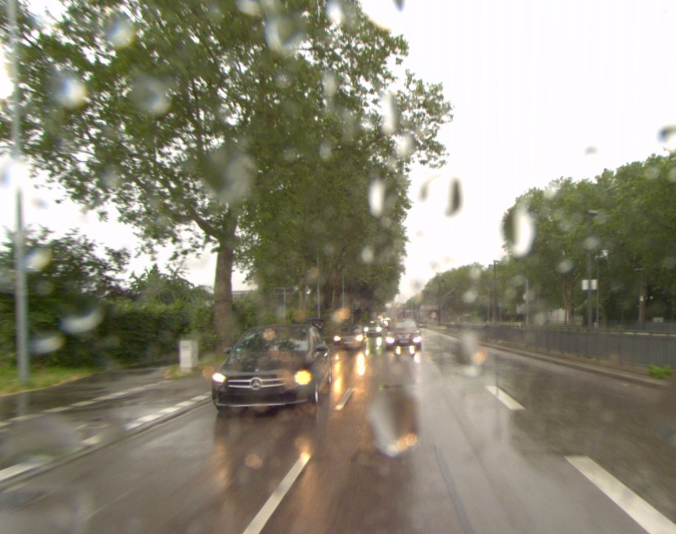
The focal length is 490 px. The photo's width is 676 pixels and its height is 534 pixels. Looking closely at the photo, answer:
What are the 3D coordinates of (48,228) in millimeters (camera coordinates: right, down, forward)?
(-9064, -1098, 17685)

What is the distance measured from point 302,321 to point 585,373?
24193mm

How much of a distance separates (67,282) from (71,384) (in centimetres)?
630

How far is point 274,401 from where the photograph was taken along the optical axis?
8095 millimetres

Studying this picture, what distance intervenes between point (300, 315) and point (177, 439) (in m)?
27.9

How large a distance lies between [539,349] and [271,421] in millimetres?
14201

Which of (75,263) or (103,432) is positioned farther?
(75,263)

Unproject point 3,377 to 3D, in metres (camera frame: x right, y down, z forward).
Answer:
(-9.54, 3.33, 15.65)

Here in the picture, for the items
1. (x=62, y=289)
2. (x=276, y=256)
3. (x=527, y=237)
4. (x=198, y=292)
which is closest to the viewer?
(x=62, y=289)

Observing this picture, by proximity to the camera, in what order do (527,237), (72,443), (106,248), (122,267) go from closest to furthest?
(72,443)
(106,248)
(122,267)
(527,237)

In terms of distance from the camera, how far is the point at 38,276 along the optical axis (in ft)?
59.8

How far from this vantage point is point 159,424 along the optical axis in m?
8.59

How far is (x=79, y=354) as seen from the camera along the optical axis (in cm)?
1957

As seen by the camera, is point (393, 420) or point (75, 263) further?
point (75, 263)

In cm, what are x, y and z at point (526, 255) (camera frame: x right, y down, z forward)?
(2944, -187, 7324)

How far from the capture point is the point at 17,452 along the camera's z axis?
699cm

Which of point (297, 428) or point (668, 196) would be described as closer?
point (297, 428)

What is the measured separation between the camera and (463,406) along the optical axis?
855cm

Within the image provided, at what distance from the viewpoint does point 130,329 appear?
74.2ft

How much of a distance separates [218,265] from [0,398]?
1069 cm

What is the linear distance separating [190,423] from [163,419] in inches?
26.8

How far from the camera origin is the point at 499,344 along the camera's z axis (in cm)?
2442

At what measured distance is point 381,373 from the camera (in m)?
15.2
